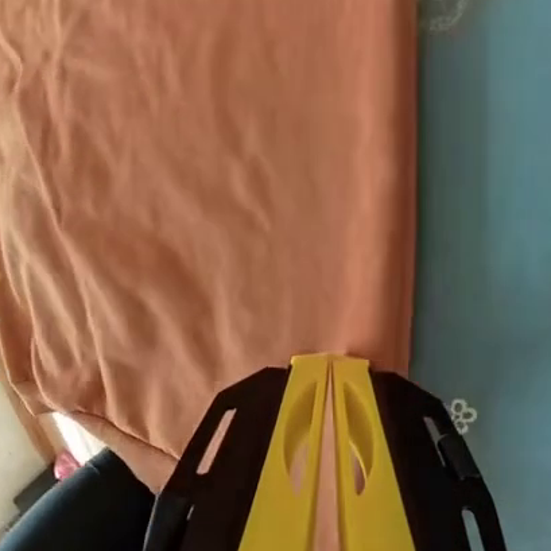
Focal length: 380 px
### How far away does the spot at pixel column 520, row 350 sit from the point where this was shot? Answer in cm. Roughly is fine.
about 16 centimeters

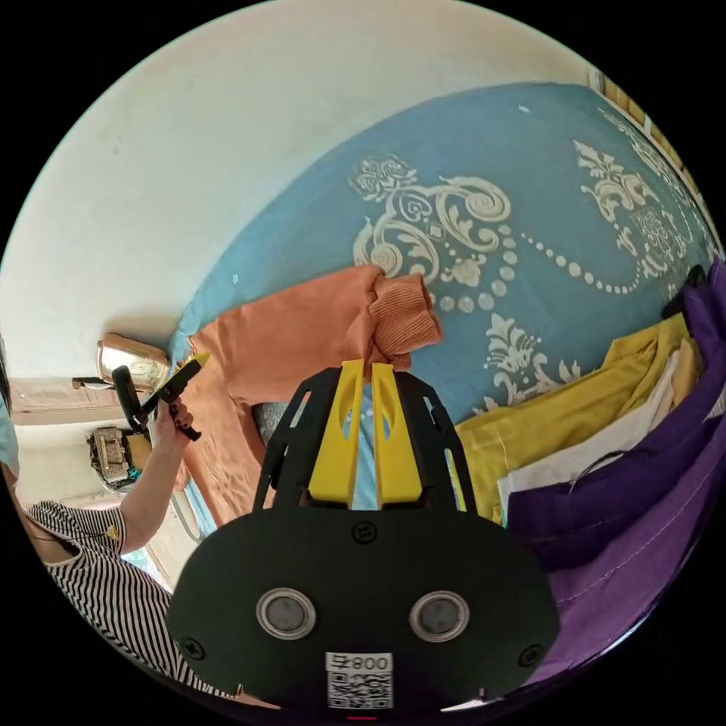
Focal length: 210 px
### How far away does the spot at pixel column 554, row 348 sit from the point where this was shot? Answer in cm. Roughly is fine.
about 19 centimeters

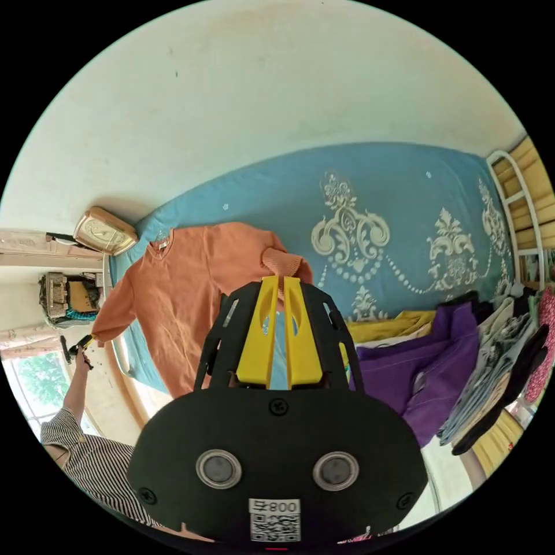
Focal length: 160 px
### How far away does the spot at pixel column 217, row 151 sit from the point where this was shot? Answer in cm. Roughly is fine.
about 45 centimeters

